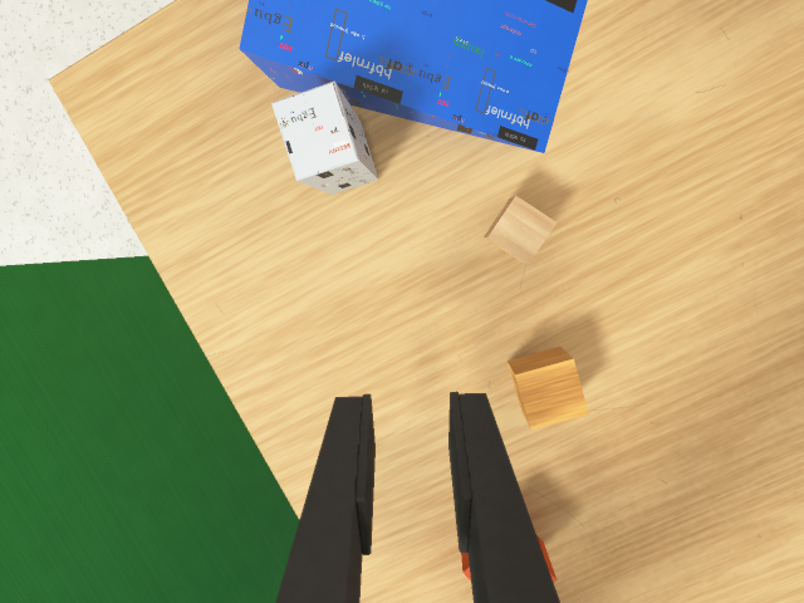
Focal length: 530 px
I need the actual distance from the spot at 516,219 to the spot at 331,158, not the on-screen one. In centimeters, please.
11.2
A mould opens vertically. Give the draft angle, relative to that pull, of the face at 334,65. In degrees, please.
68
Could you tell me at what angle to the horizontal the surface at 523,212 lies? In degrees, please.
0
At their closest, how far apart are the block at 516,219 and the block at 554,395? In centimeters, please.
5.7
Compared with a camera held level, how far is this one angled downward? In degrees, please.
82
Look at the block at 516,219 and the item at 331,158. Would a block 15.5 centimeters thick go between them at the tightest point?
No
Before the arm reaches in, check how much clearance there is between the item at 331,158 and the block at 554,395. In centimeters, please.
13.8
